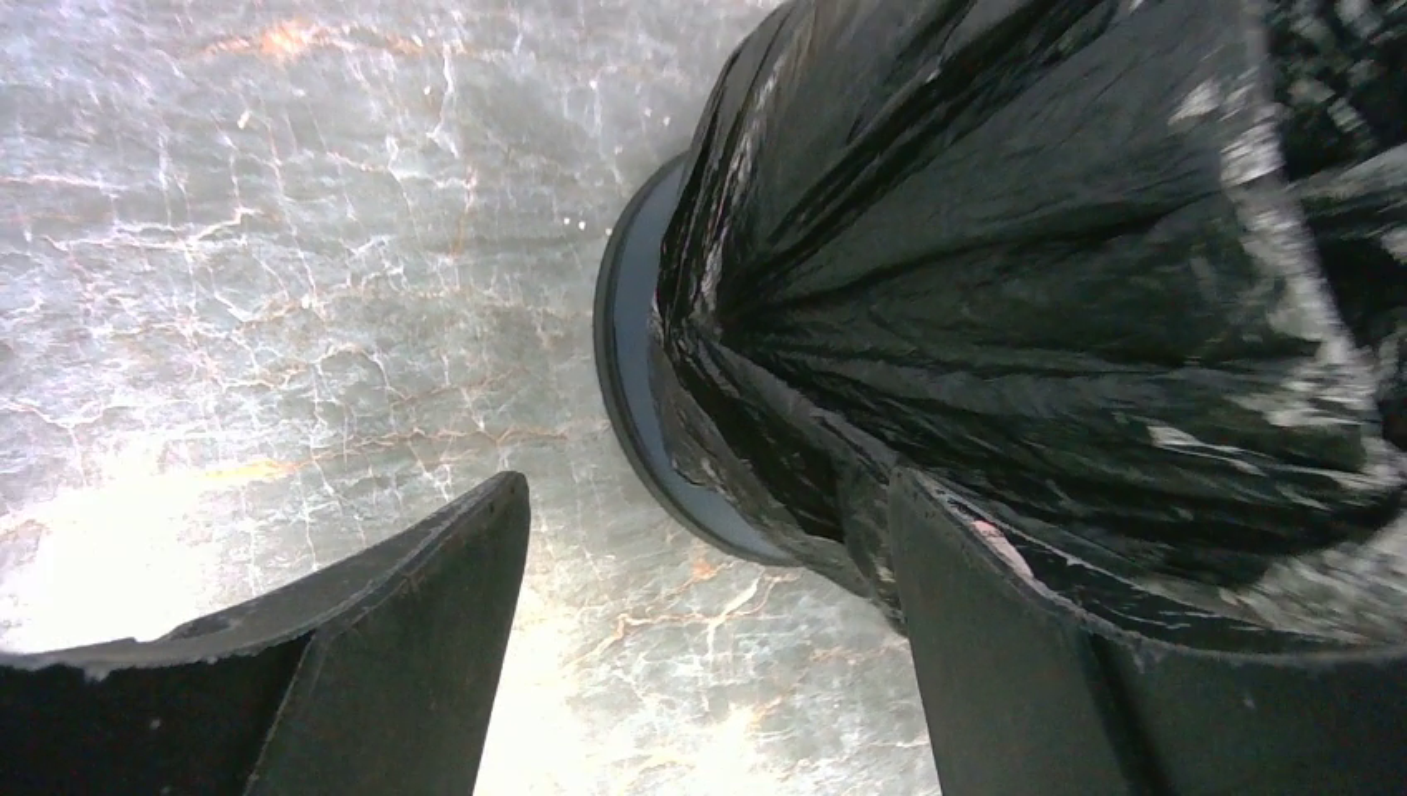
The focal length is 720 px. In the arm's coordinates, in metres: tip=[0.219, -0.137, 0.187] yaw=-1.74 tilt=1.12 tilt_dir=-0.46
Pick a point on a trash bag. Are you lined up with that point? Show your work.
Trash bag: at (1032, 281)
Going straight down, the gripper lands at: (489, 503)
Gap right in the picture ≈ 0.056 m
Gap up in the picture ≈ 0.042 m
Picture right, in the arm's axes = (cos(yaw), sin(yaw)) = (cos(-1.74), sin(-1.74)) = (-0.168, -0.986)
Picture up, in the arm's axes = (-sin(yaw), cos(yaw)) = (0.986, -0.168)
Move = gap right · picture right + gap up · picture up = 0.056 · (-0.168, -0.986) + 0.042 · (0.986, -0.168) = (0.032, -0.062) m
New position = tip + move = (0.219, -0.137) + (0.032, -0.062) = (0.251, -0.199) m
Length of the move = √(0.032² + (-0.062)²) = 0.070 m
Lined up (within 0.02 m)? 0.070 ≥ 0.02, so no
